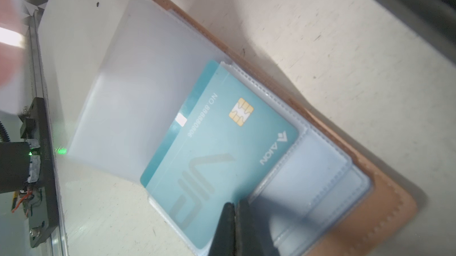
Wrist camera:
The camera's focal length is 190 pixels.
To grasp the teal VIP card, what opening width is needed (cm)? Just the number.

4.8

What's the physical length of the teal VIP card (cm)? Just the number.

7.2

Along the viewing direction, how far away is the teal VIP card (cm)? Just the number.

8.7

